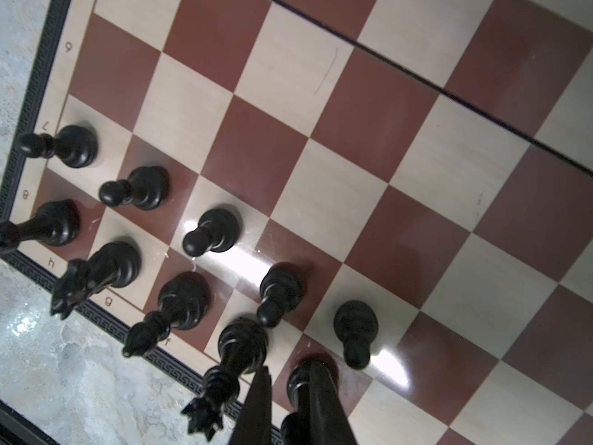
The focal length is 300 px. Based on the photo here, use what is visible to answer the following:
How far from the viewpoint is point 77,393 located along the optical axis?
0.166 m

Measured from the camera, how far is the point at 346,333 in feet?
0.351

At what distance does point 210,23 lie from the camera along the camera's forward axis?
104 mm

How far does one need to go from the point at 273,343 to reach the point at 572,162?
11.5cm

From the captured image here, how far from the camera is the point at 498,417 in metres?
0.113

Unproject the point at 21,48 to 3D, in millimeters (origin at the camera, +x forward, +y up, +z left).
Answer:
(135, 75, 127)

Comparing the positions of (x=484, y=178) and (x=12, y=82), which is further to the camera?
(x=12, y=82)

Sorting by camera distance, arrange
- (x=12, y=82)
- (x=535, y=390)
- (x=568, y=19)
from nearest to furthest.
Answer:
(x=568, y=19), (x=535, y=390), (x=12, y=82)

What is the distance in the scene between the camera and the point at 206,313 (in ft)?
0.408

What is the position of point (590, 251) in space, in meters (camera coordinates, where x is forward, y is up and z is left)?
(0.098, -0.008, -0.092)

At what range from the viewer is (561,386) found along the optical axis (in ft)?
0.352

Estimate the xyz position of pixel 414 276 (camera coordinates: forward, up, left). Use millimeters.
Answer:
(108, -17, -41)

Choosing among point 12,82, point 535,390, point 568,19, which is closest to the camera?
point 568,19

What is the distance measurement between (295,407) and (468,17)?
135mm

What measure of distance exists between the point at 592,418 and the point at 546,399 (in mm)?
15

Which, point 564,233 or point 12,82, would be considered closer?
point 564,233

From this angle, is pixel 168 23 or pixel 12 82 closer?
pixel 168 23

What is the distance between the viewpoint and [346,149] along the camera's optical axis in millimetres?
104

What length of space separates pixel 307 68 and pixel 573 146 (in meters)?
0.085

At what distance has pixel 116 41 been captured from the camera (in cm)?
11.1

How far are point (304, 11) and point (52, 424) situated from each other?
233 mm

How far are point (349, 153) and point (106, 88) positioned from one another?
9.6 centimetres

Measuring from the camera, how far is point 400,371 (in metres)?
0.116
